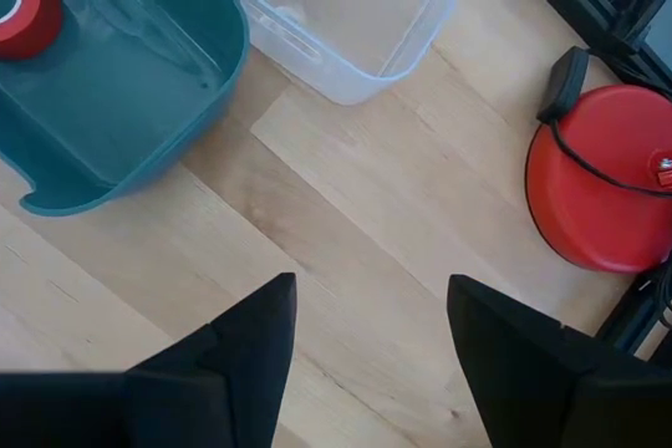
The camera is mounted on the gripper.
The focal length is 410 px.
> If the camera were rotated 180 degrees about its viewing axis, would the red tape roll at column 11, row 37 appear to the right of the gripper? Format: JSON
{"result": "yes"}
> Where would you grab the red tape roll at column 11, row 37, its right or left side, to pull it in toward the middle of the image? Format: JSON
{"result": "right"}
